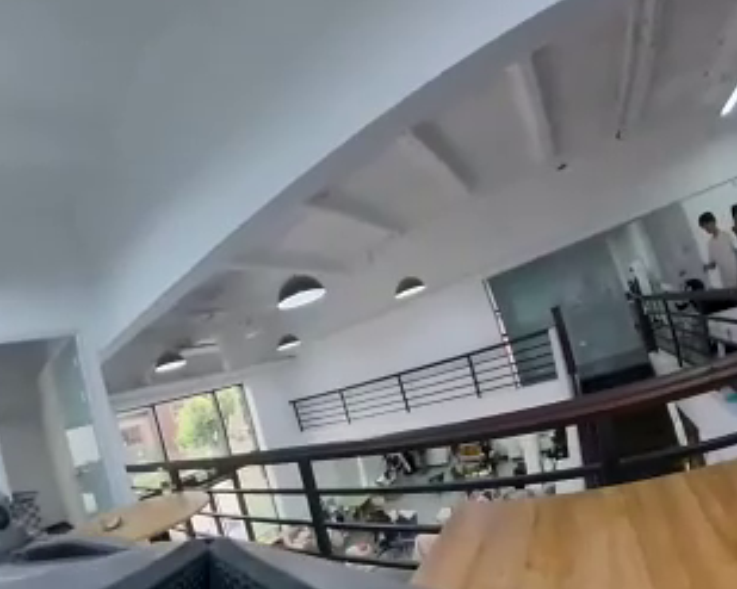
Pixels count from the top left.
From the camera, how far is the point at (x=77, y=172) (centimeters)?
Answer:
230
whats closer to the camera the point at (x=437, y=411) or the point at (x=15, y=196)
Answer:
point at (x=15, y=196)
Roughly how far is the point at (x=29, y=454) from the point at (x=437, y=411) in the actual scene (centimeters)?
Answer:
632
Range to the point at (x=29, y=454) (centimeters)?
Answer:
233
